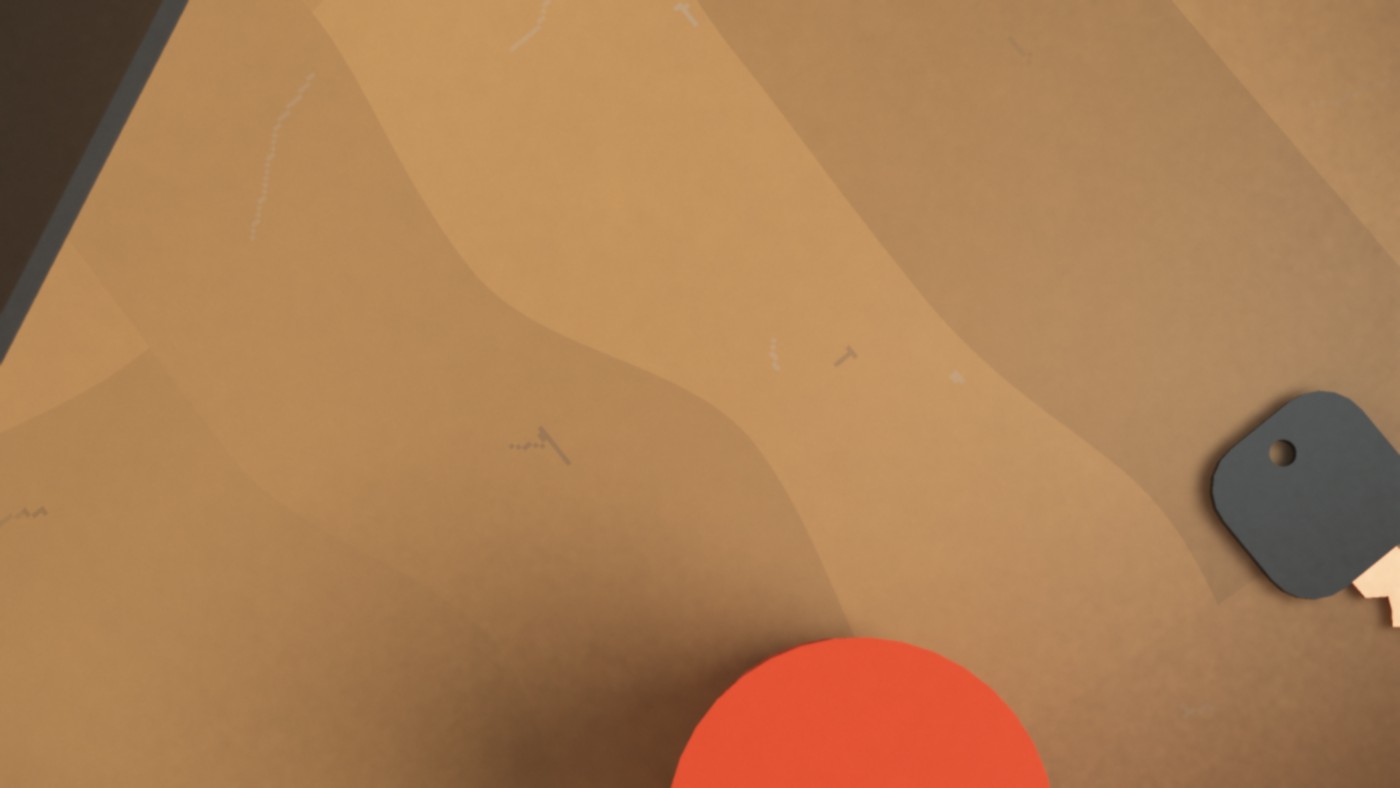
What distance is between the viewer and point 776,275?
472 millimetres

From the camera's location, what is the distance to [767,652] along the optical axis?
18.43 inches

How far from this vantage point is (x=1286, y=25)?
0.474 meters

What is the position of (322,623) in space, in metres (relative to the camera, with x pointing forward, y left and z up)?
(0.470, 0.056, -0.034)

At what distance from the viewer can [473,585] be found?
470 mm

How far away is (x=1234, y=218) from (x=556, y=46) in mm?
105

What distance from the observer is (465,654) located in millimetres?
469

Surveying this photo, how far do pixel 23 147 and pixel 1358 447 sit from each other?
0.236 m

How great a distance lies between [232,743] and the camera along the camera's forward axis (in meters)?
0.469

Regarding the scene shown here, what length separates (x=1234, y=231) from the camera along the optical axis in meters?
0.471

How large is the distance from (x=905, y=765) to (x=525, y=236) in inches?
4.71

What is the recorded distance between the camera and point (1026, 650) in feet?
1.533

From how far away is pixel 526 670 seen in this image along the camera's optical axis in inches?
18.45

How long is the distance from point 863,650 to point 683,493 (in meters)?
0.083

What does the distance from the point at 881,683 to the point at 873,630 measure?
0.250 feet

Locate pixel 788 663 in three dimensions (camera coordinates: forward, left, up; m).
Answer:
(0.392, -0.011, -0.033)

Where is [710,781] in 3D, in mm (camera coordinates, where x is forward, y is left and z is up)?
(391, -1, -48)
